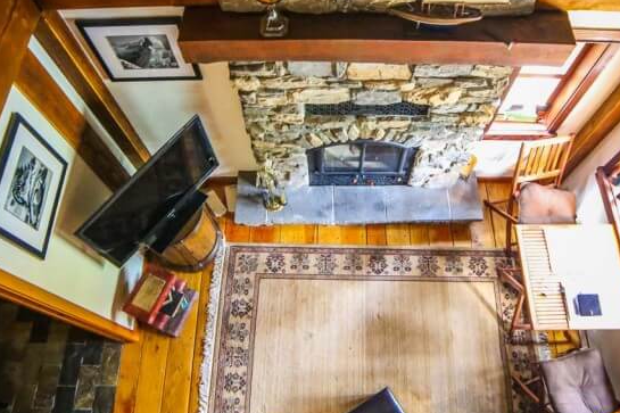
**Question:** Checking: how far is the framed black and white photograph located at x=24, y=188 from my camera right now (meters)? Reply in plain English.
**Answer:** It's roughly 1.9 m from the lens.

